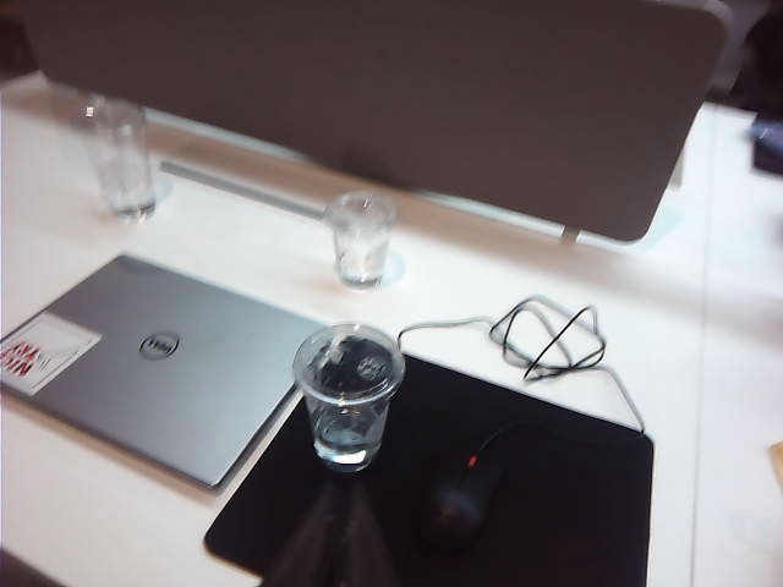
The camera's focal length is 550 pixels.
- Would making a life-size cutout of the black mouse as large as the silver laptop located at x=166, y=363 really is require scaling it down?
- no
- From the camera's view, can you rule out the silver laptop being to the right of the black mouse?
- yes
- Which would leave less of the scene visible when the robot holds it up to its camera, the black mouse or the silver laptop?
- the silver laptop
- Suppose the image is a map with north at the top. Is the black mouse north of the cup?
- no
- If you cut out the cup and the silver laptop and pasted them in a row reversing their left-to-right order, which would be leftmost, the cup or the silver laptop?
- the cup
